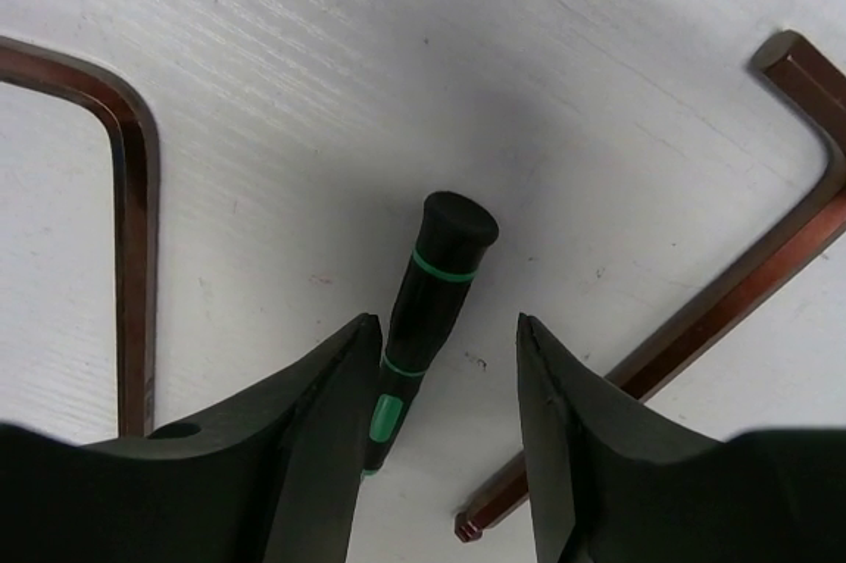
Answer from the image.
(1) Does the hex key at <789, 63> sit sideways between the stubby green-handled screwdriver at <459, 230> and the image's right edge?
Solution: yes
(2) To line the hex key at <789, 63> up vertically with the stubby green-handled screwdriver at <459, 230> in the picture, must the hex key at <789, 63> slide to the right?
Solution: no
